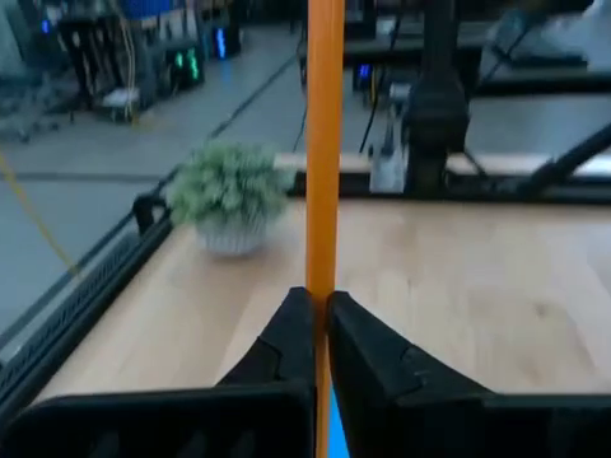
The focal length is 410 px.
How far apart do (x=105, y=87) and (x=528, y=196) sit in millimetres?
4947

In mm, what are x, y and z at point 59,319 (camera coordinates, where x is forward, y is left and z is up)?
(443, 276, -102)

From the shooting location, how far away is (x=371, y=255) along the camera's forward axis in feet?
1.730

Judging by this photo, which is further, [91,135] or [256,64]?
[256,64]

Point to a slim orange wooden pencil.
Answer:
(322,152)

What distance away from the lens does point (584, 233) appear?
21.16 inches

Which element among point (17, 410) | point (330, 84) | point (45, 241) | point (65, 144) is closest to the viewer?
point (330, 84)

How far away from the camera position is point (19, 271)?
2.066 meters

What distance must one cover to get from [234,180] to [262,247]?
117 millimetres

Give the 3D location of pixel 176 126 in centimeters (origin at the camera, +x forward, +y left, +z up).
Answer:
(399.2, 127.3, 100.5)

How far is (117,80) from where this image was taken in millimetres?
4516

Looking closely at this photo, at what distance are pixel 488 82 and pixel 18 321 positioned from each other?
6.575 feet

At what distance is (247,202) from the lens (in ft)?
1.576

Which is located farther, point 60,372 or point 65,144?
point 65,144

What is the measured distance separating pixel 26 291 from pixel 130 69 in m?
3.284

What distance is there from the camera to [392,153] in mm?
726

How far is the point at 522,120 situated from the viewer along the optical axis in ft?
10.617

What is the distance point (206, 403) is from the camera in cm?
3.4
